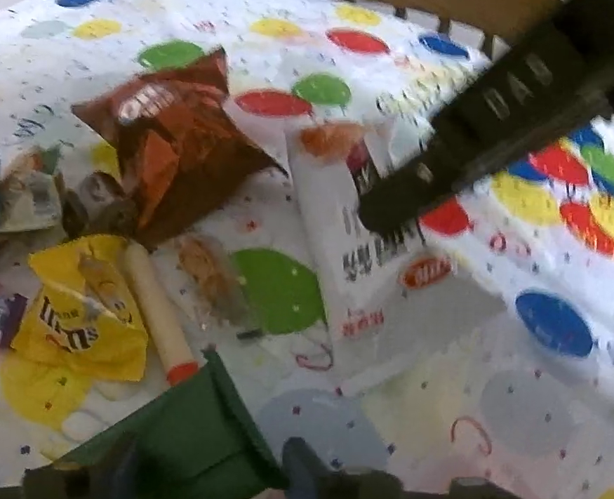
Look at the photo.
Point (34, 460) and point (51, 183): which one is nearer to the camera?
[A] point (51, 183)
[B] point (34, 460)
[B] point (34, 460)
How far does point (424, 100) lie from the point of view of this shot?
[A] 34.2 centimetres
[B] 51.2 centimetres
[A] 34.2 centimetres
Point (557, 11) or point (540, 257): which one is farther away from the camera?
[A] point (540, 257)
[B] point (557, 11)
[A] point (540, 257)
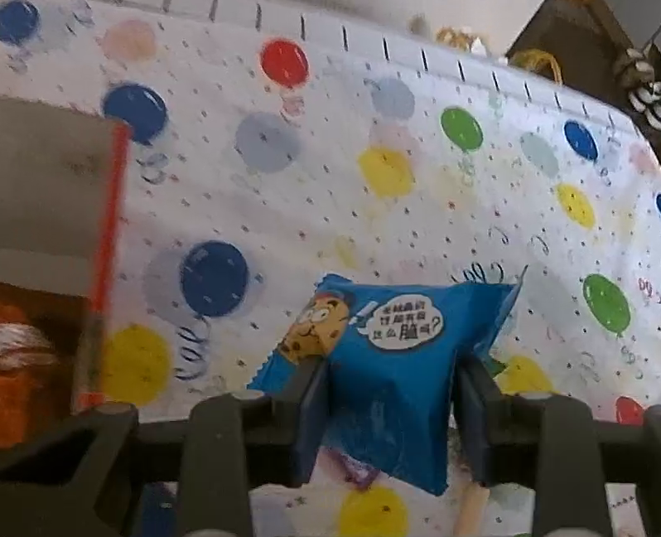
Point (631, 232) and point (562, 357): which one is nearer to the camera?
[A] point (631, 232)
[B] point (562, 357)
[B] point (562, 357)
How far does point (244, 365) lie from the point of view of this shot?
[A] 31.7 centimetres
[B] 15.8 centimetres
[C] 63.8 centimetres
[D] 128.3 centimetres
[A] 31.7 centimetres
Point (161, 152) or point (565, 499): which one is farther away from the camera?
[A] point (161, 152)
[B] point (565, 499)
[A] point (161, 152)
